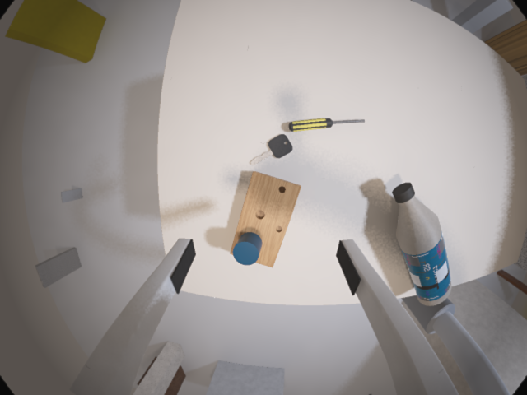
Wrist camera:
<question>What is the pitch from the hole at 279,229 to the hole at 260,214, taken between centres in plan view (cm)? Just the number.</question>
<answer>3.1</answer>
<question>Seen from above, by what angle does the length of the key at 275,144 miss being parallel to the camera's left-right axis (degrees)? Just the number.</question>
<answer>31</answer>
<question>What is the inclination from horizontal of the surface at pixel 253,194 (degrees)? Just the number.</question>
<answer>0</answer>
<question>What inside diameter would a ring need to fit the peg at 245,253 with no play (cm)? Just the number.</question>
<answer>3.2</answer>
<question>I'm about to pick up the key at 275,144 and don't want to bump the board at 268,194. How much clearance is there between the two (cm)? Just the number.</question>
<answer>0.8</answer>
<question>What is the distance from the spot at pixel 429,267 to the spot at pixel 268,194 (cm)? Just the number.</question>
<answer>25.1</answer>
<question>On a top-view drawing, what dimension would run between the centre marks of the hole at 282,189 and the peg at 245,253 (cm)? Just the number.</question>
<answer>8.4</answer>
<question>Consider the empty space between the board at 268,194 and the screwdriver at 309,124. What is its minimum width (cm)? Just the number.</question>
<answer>6.4</answer>
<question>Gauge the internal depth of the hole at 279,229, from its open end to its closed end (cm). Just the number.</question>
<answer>0.5</answer>
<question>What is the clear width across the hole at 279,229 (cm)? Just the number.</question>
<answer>0.9</answer>
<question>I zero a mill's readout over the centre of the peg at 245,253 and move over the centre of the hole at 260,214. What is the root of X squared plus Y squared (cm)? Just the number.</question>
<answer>4.2</answer>
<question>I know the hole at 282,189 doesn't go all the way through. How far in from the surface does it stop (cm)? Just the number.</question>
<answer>1.0</answer>
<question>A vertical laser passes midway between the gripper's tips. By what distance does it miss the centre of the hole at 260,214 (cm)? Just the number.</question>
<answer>2.1</answer>
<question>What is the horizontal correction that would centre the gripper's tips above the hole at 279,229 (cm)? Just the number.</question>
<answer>2.8</answer>
